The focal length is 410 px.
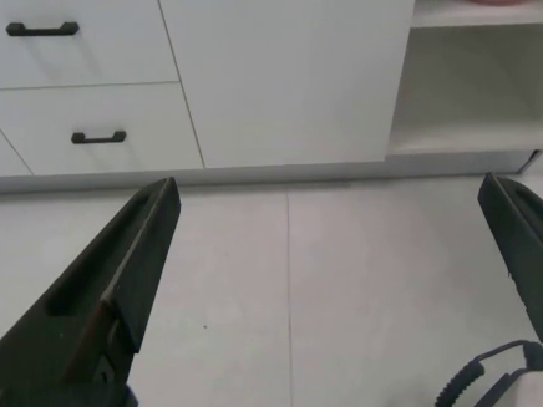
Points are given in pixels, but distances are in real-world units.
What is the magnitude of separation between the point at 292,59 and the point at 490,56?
71.7 centimetres

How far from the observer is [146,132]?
2.723ft

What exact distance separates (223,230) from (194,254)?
82 millimetres

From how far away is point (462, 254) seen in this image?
2.772 feet

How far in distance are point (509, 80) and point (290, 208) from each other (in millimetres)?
649

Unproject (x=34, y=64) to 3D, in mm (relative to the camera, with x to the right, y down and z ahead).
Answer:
(-398, -236, 722)

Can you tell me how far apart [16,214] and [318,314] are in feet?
2.445

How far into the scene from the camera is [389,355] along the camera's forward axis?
0.721 m

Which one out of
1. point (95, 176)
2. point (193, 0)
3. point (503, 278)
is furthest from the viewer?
point (95, 176)

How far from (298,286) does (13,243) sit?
645 millimetres

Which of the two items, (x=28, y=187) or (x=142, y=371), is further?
(x=28, y=187)

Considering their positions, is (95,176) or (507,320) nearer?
(507,320)

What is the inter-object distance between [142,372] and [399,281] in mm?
514

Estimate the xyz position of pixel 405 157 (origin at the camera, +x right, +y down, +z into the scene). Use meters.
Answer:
(0.318, -0.109, 0.944)

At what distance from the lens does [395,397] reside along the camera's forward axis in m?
0.673

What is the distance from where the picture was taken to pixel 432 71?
1.067 meters

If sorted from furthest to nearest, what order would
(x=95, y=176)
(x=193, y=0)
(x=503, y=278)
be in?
(x=95, y=176), (x=503, y=278), (x=193, y=0)

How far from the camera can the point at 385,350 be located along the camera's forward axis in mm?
727

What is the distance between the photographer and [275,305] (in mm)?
804

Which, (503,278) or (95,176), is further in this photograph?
(95,176)

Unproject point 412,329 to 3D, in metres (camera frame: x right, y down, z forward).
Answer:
(0.268, 0.237, 0.749)

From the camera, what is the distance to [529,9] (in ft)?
2.197

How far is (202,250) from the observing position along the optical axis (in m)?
0.901
